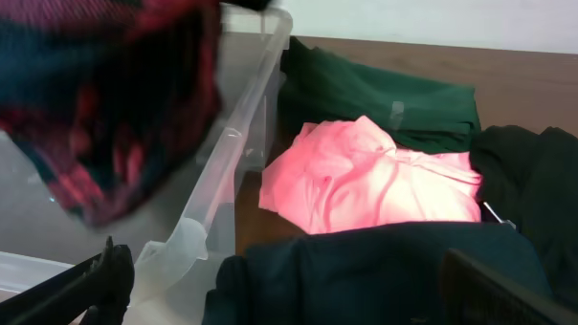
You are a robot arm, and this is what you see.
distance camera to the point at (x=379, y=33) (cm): 56.1
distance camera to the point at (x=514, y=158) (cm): 27.8
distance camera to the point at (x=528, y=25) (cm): 51.6
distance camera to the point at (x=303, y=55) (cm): 40.6
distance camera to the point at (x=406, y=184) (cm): 26.2
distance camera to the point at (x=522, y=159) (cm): 27.7
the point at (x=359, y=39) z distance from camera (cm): 57.2
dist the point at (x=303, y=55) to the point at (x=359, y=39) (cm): 21.8
